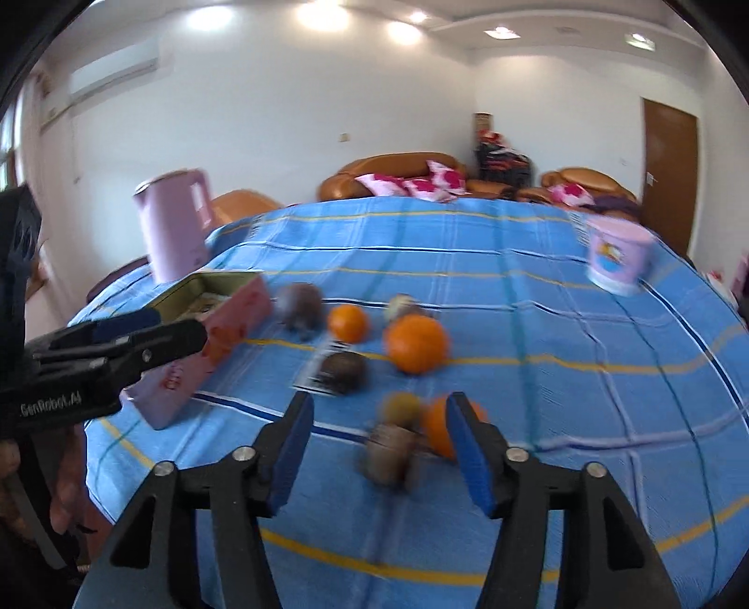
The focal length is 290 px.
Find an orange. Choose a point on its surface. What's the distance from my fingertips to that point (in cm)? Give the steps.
Where the fingertips would meet: pixel (380, 401), depth: about 12.9 cm
Orange: pixel (347, 322), depth: about 24.3 cm
Ahead = object depth - fingertip depth = 24.3 - 12.9 = 11.4 cm
Right of the fingertips: about -2.7 cm
Down from the fingertips: about -3.7 cm
Straight-line distance = sqrt(ahead^2 + right^2 + down^2) = sqrt(11.4^2 + (-2.7)^2 + (-3.7)^2) = 12.3 cm
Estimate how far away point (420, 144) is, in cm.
302.1
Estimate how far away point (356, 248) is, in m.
0.440
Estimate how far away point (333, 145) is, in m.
2.405
